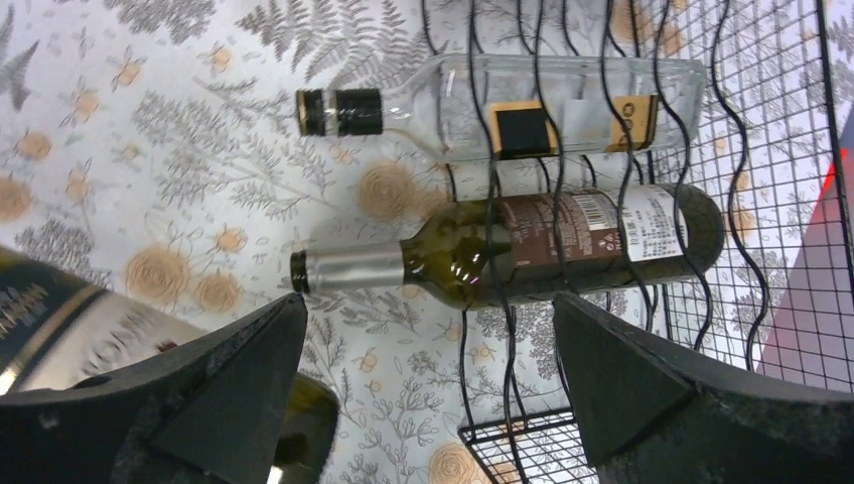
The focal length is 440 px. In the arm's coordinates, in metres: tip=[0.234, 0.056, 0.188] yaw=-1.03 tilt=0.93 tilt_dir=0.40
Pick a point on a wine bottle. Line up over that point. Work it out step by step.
Wine bottle: at (437, 261)
Spot straight below the gripper: (393, 285)
Offset right in the image: about 0.025 m
Offset up in the image: about 0.015 m
Image right, in the arm's axes = (cos(yaw), sin(yaw)) = (cos(-1.03), sin(-1.03)) = (0.515, -0.857)
Image up, in the arm's axes = (-sin(yaw), cos(yaw)) = (0.857, 0.515)
Move = offset right * image right + offset up * image up = 0.025 * (0.515, -0.857) + 0.015 * (0.857, 0.515) = (0.026, -0.014) m
Goal = tip + move = (0.234, 0.056) + (0.026, -0.014) = (0.260, 0.042) m
Distance to move = sqrt(0.026^2 + (-0.014)^2) = 0.030 m
Lined up to begin with (within 0.02 m)? 0.030 >= 0.02, so no
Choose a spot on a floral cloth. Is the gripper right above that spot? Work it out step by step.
Floral cloth: at (170, 187)
Spot straight below the gripper: (393, 285)
Offset right in the image: about -0.153 m
Offset up in the image: about 0.070 m
Image right, in the arm's axes = (cos(yaw), sin(yaw)) = (cos(-1.03), sin(-1.03)) = (0.515, -0.857)
Image up, in the arm's axes = (-sin(yaw), cos(yaw)) = (0.857, 0.515)
Move = offset right * image right + offset up * image up = -0.153 * (0.515, -0.857) + 0.070 * (0.857, 0.515) = (-0.019, 0.167) m
Goal = tip + move = (0.234, 0.056) + (-0.019, 0.167) = (0.215, 0.223) m
Distance to move = sqrt((-0.019)^2 + 0.167^2) = 0.168 m
Lined up (within 0.02 m)? 0.168 >= 0.02, so no
